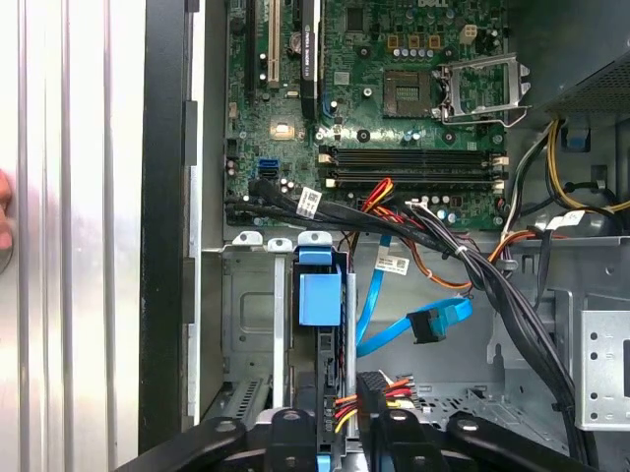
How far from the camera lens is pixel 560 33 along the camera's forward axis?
27.7cm

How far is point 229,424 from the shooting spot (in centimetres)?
10.6

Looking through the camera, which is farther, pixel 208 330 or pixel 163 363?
pixel 208 330

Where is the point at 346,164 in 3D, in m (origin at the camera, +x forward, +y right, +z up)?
(0.332, 0.029, 0.064)

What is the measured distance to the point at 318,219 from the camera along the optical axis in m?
0.274

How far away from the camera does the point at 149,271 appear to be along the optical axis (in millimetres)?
181

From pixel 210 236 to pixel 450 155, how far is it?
0.690ft

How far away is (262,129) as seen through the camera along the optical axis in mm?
340

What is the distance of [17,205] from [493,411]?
17.69 inches

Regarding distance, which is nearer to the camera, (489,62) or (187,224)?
(187,224)

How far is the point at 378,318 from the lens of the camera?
35.4cm

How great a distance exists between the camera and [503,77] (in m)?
0.335

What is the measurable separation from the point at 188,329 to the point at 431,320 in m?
0.113

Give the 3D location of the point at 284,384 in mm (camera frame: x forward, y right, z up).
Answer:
(201, -14, -75)

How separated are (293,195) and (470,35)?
0.204 meters

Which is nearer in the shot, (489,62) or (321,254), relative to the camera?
(321,254)

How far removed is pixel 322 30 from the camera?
0.889 feet
